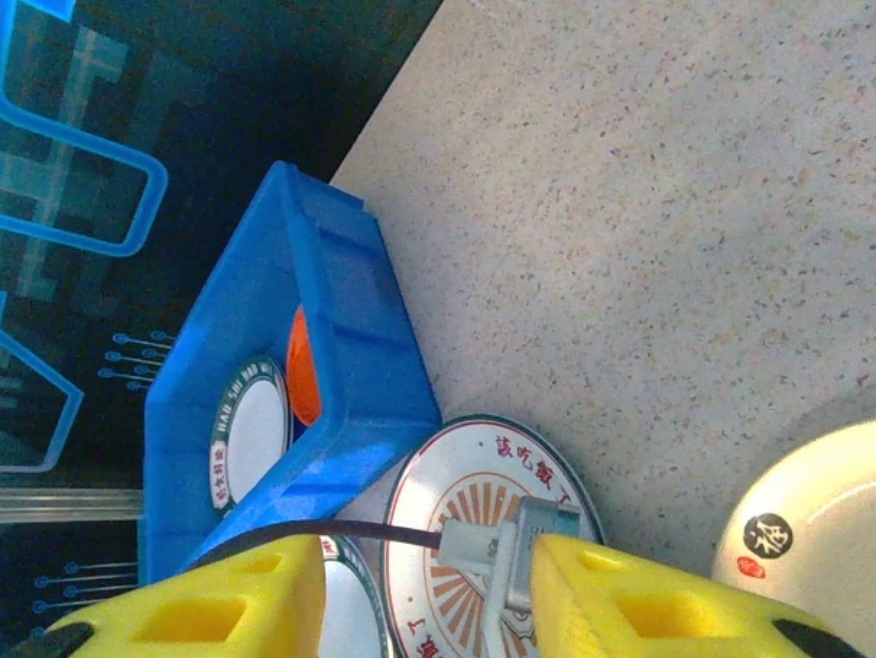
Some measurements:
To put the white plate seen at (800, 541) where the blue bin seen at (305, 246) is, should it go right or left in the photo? left
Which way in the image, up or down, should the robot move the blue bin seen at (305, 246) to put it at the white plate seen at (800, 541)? down
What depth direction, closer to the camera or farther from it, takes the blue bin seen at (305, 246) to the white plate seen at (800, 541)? closer
